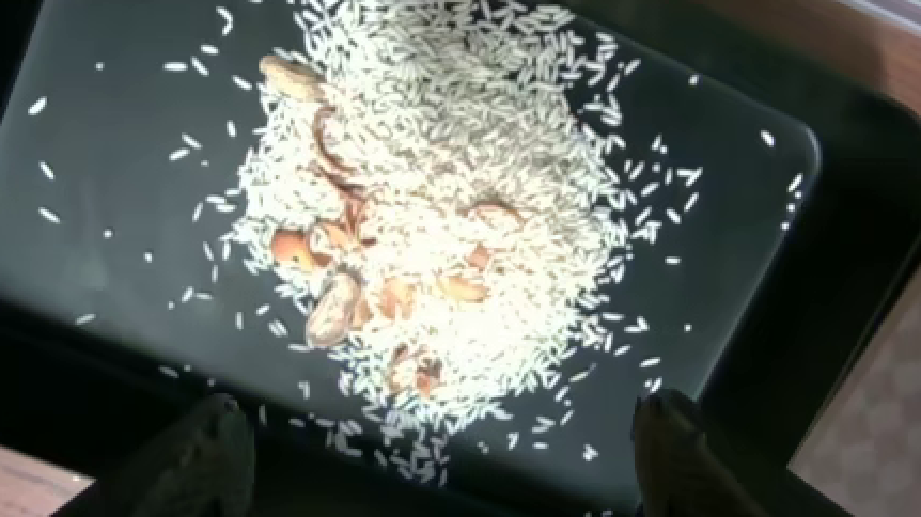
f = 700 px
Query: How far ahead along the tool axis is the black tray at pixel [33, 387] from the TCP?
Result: Around 9.3 centimetres.
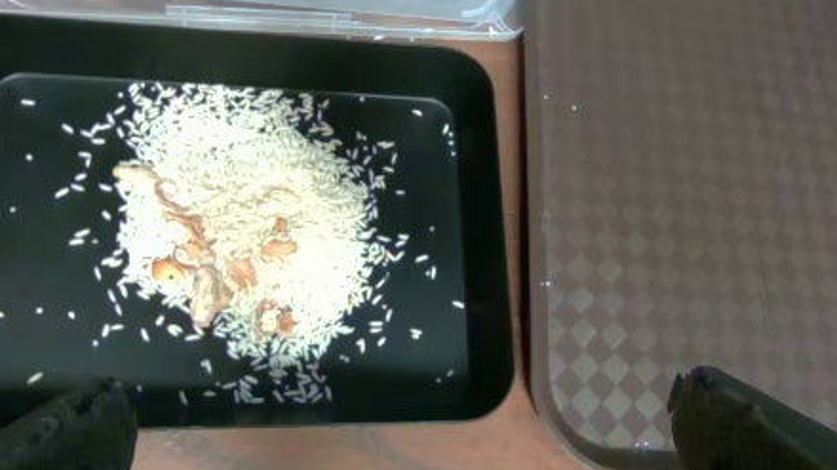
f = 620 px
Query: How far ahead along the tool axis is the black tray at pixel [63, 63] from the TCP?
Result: Around 24.3 centimetres.
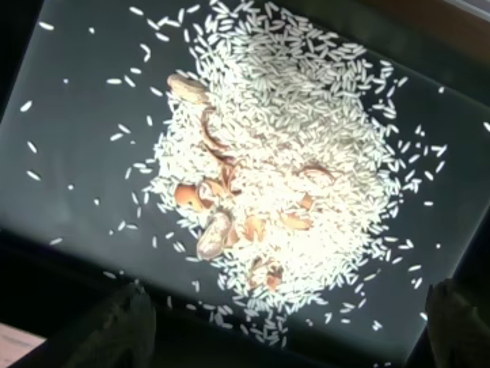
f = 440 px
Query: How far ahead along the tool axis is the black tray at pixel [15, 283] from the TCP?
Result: Around 9.0 centimetres.
